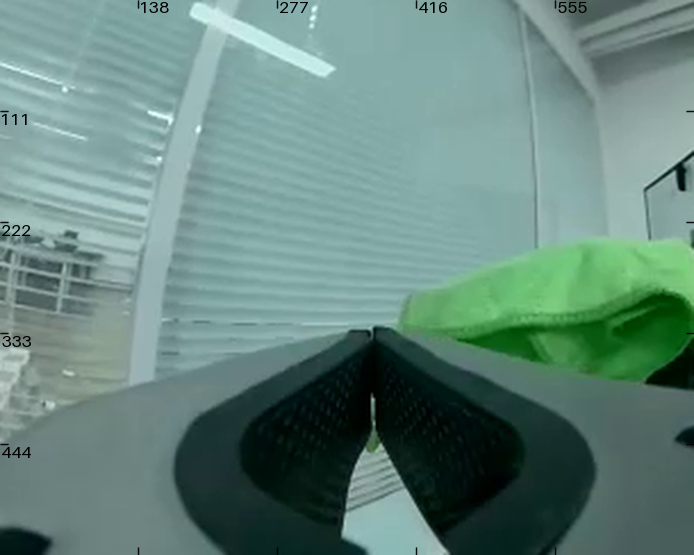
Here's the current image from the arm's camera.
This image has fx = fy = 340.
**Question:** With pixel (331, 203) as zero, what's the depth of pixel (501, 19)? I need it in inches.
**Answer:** Roughly 13.5in farther from the camera.

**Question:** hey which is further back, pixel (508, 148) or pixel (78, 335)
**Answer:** Pixel (508, 148) is more distant.

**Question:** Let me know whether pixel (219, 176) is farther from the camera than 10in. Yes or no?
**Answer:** yes

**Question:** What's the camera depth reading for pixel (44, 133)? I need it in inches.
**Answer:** Around 12.5in.

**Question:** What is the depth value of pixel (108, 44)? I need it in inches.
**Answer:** Somewhere near 13.1in.

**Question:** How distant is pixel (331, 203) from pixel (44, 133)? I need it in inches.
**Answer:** roughly 17.3in

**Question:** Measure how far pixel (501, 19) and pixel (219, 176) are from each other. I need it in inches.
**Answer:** About 46.1in.

